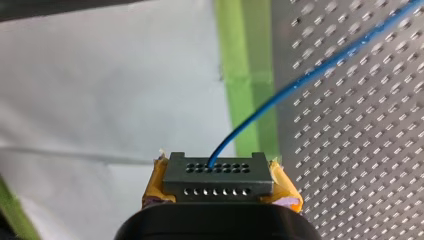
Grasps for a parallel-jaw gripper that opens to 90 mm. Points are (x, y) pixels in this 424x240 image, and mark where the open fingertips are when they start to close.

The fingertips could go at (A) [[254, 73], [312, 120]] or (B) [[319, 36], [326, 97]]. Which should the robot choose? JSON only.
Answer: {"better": "B", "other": "misses"}

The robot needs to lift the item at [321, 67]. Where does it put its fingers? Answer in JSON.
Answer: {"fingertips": [[311, 53], [320, 87]]}

